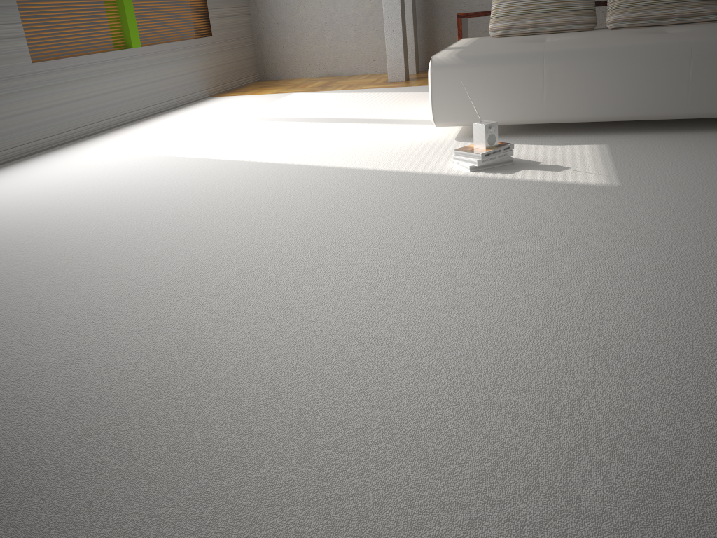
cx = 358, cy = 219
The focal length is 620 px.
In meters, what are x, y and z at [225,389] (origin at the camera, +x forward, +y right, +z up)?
(1.53, -0.33, -0.42)

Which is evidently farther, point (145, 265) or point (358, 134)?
point (358, 134)

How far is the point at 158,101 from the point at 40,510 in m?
5.57

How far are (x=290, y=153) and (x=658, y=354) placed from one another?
286 centimetres

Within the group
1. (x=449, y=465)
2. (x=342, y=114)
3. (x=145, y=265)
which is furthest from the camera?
(x=342, y=114)

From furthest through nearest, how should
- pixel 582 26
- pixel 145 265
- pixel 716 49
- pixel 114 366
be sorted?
pixel 582 26, pixel 716 49, pixel 145 265, pixel 114 366

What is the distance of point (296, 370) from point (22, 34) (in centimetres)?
428

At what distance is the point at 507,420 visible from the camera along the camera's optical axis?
4.35 ft

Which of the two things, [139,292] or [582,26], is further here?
[582,26]

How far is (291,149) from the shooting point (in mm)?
4102

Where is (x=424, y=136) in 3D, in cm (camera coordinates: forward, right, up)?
(412, 44, 55)

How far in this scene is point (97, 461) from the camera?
1.32 m

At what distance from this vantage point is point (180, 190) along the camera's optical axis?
11.0ft

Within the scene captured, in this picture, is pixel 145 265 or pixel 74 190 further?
pixel 74 190

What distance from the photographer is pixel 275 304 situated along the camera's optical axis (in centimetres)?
196

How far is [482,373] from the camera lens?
150 cm

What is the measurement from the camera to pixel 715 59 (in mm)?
3352

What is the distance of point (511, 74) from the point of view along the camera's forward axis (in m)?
3.68

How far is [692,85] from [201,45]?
5.28 m

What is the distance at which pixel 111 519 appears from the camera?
3.82ft

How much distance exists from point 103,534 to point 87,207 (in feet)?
7.80

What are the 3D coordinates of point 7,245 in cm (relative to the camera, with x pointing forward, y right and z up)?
(275, -156, -12)

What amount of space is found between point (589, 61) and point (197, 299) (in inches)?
104
